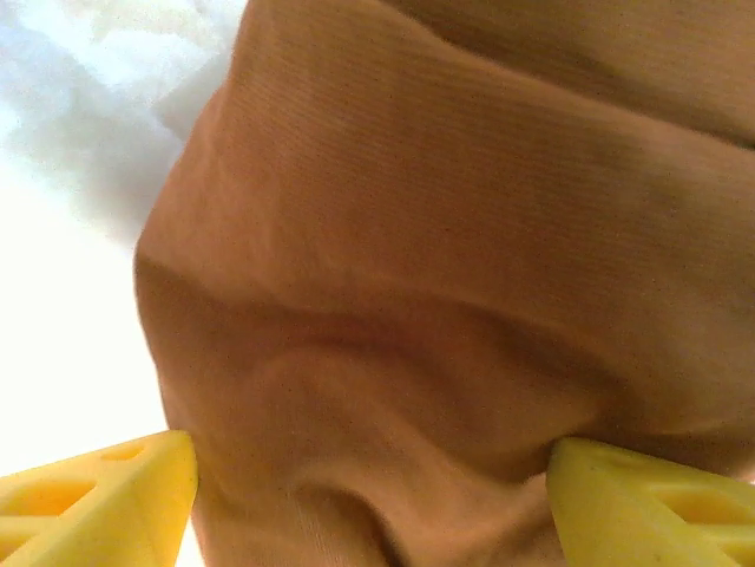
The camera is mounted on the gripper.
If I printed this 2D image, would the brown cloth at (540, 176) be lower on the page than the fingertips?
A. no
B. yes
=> A
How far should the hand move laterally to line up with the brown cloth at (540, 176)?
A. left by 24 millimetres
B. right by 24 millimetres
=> B
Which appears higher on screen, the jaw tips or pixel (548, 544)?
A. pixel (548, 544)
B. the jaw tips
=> B
